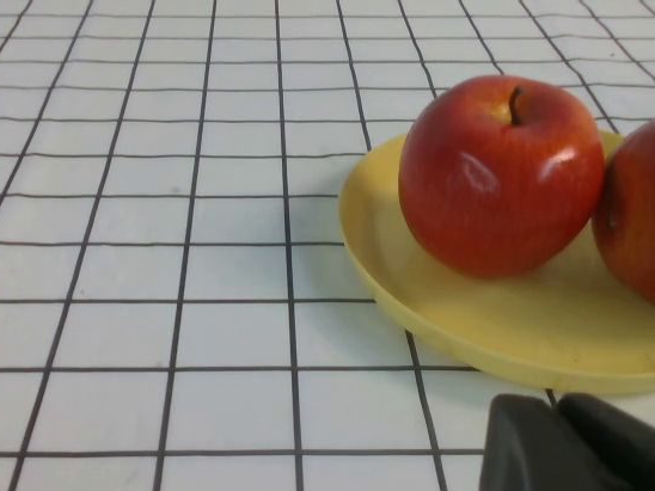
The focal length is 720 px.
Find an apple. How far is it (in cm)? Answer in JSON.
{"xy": [502, 176], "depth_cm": 26.6}
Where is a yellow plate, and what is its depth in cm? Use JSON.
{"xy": [561, 327], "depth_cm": 29.4}
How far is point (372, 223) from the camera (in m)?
0.344
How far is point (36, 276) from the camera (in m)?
0.325
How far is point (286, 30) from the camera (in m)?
0.531
